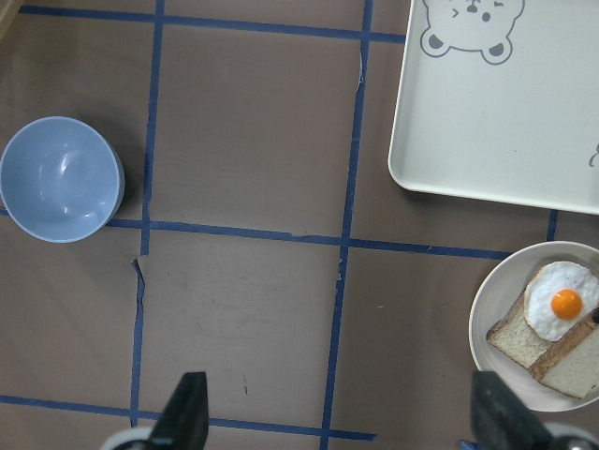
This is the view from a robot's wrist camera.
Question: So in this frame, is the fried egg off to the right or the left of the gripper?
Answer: right

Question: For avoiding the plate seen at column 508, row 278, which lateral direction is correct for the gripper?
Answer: left

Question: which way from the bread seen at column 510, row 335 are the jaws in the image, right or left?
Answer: left

